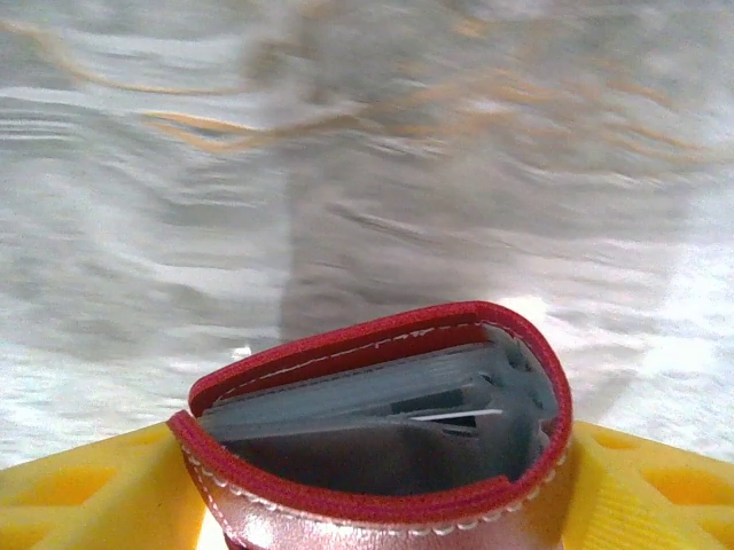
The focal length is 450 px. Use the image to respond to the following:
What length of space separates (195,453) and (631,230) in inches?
4.28

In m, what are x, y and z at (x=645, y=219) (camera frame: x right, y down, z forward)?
(0.068, -0.014, 0.111)

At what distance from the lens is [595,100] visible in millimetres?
98

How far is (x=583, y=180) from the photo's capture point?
105 mm

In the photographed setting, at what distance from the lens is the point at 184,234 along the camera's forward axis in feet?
0.325

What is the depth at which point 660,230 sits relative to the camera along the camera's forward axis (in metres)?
0.113

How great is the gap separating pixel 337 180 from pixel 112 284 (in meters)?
0.056

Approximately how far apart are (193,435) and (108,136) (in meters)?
0.061

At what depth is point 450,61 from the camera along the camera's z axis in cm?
9.2

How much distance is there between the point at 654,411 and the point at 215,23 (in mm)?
156

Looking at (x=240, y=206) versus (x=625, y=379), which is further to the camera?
(x=625, y=379)

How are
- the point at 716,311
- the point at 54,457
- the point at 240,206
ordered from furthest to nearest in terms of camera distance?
the point at 716,311
the point at 240,206
the point at 54,457

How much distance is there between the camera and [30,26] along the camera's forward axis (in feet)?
0.267

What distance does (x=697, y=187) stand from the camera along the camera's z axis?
0.358 ft

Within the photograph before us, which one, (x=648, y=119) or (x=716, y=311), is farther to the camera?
(x=716, y=311)

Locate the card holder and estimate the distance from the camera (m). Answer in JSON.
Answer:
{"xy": [344, 521], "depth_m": 0.058}

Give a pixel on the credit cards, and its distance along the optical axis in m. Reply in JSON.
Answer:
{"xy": [367, 397], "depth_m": 0.077}

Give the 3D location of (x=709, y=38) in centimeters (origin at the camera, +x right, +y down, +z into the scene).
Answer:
(7.2, -5.1, 9.6)

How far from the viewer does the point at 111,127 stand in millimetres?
89
